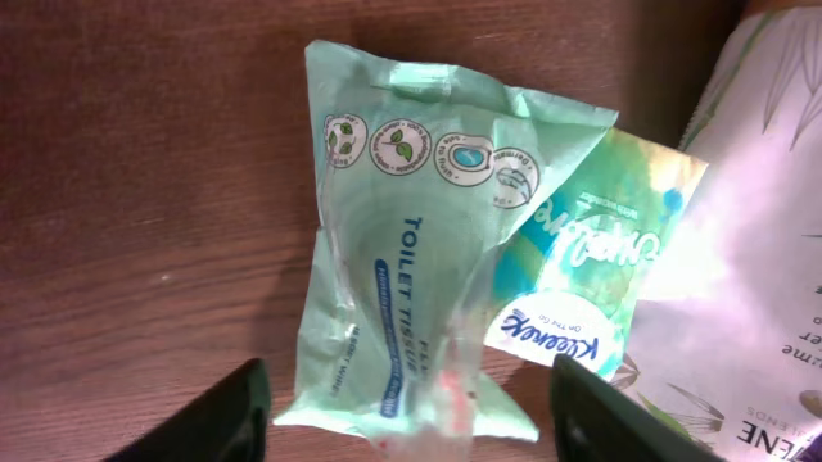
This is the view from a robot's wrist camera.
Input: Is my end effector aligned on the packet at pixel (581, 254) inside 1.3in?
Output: no
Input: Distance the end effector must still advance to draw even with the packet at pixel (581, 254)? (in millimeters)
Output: ~29mm
